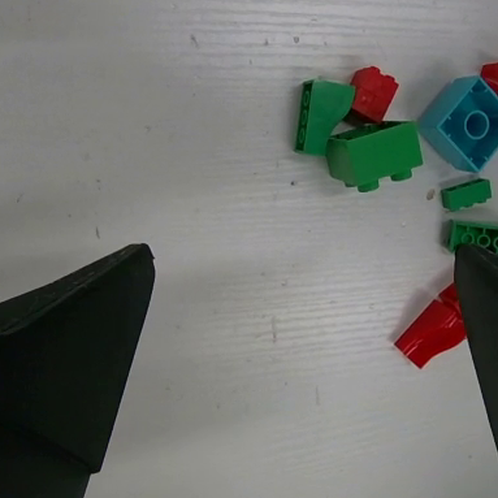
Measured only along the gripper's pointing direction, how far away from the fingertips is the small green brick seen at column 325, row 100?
0.086 meters from the fingertips.
